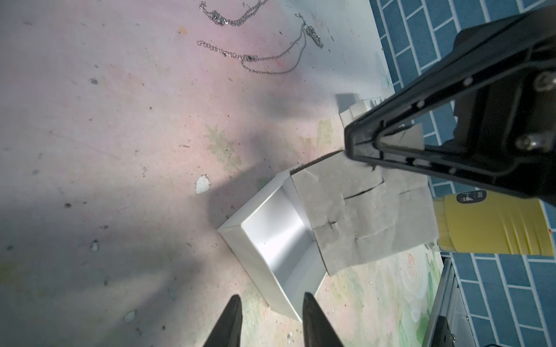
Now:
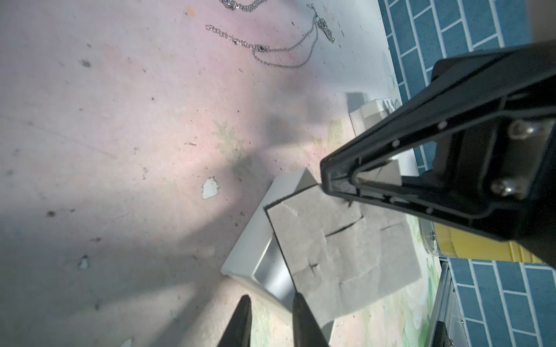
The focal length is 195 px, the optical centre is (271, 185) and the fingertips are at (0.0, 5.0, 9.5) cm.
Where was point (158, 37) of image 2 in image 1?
[155, 54]
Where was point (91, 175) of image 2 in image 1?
[99, 173]
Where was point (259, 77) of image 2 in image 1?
[248, 84]
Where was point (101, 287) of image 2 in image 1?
[109, 266]
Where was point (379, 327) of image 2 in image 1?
[372, 317]
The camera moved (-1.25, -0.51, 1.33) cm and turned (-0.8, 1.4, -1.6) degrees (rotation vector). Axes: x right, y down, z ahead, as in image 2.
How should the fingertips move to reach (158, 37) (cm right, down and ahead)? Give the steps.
Match in image 1: (155, 54)
Lens distortion: small
With the camera's turn undone = (155, 54) rotated by (0.8, -1.4, 1.6) degrees = (151, 45)
Shift in y = 45 - 37 = 8 px, too small to triangulate
Estimated depth ≈ 10.5 cm
Right of the camera ≈ -6.1 cm
Down from the camera ≈ -7.5 cm
From the fingertips = (right, down, depth) - fingertips = (-6.1, -7.5, 10.5) - (0.0, 5.0, 9.5) = (-6.1, -12.5, 1.0) cm
Between the fingers? no
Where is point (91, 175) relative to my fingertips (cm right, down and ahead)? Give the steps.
Match in image 1: (99, 173)
Lens distortion: small
With the camera's turn undone = (99, 173) rotated by (0.8, -1.4, 1.6) degrees = (91, 165)
Shift in y = 165 - 175 = -10 px
Pixels from centre = 165 - 185 = -20 px
Depth = (focal length × move down - pixels from centre × move ahead) / shift = (195 × (-0.51) - (-20) × 1.33) / (-10) = (-99.45 - (-26.6)) / (-10) = -72.85 / (-10) = 7.3 cm
Right of the camera = (x - centre x) × depth / focal length = (91 - 271) × 7.3 / 195 = -6.7 cm
Down from the camera = (y - centre y) × depth / focal length = (175 - 185) × 7.3 / 195 = -0.4 cm
From the fingertips = (right, down, depth) - fingertips = (-6.7, -0.4, 7.3) - (0.0, 5.0, 9.5) = (-6.7, -5.4, -2.2) cm
Between the fingers? no
